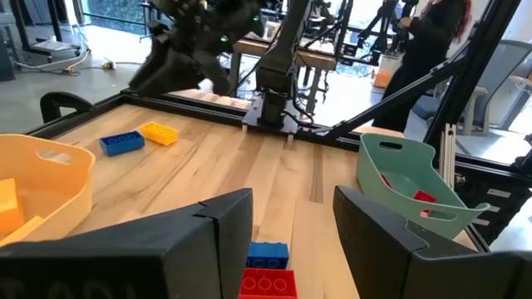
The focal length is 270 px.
**Between the red block at pixel x=268, y=283 and the yellow block at pixel x=22, y=232, which sits closer to the robot's fingertips?**
The red block.

**Horizontal position check: is the red block at pixel x=268, y=283 right or left of the blue block at pixel x=120, y=144 in the image?**
Right.

**Which vertical direction in the frame gets the blue block at pixel x=120, y=144 over to the yellow block at pixel x=22, y=232?**
Down.

**Does the blue block at pixel x=120, y=144 have to move farther from or closer to the camera to get to the yellow block at pixel x=22, y=232?**
Closer.

